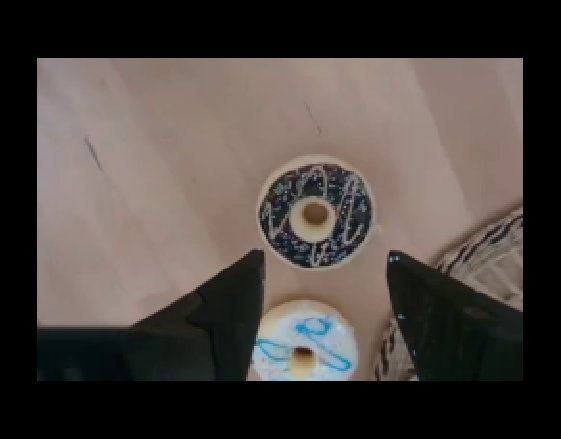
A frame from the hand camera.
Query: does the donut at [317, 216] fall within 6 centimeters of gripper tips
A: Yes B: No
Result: B
